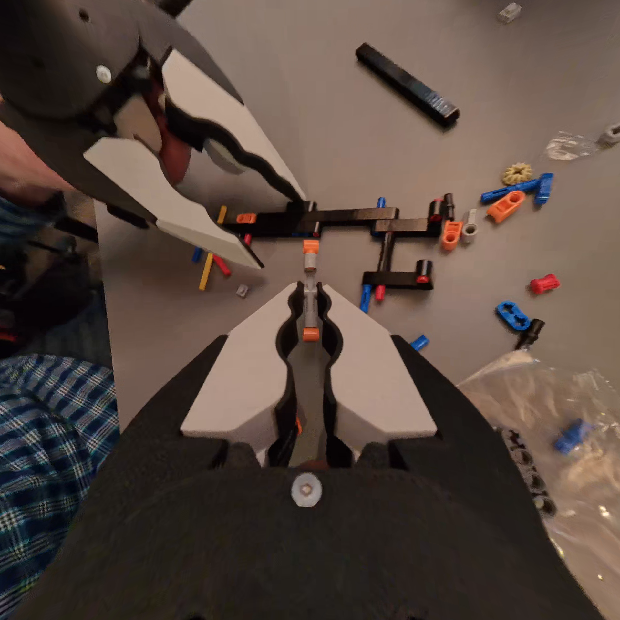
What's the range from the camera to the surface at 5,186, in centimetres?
17.2 cm
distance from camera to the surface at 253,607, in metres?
0.037 m
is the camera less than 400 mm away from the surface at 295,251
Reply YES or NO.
YES
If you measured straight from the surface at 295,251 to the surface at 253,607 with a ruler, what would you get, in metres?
0.169 m
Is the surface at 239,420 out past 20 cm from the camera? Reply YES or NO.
NO
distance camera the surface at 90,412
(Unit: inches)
9.4 in
